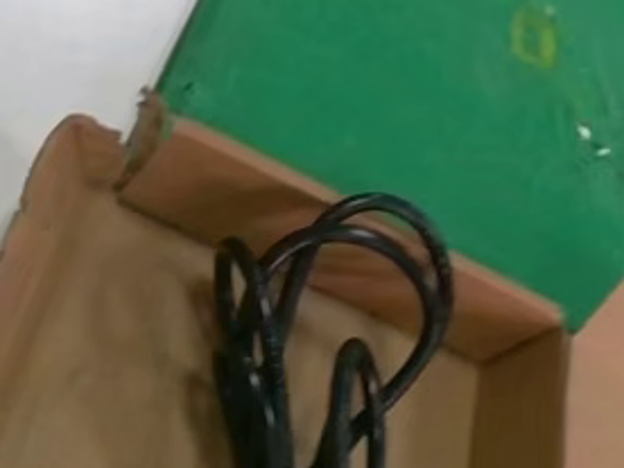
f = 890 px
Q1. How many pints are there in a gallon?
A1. Eight pints

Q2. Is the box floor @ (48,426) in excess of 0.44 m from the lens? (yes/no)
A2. no

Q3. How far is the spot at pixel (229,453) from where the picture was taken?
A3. 0.318 m

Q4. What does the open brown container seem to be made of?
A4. Cardboard

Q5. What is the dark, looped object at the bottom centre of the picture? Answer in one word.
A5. Cable

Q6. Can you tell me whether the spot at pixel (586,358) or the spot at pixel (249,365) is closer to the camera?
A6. the spot at pixel (249,365)

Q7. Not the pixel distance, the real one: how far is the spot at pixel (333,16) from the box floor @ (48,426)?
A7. 0.231 m

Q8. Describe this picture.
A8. A looped black cable lies in an open brown box, next to a flat green surface with a few small marks on it.

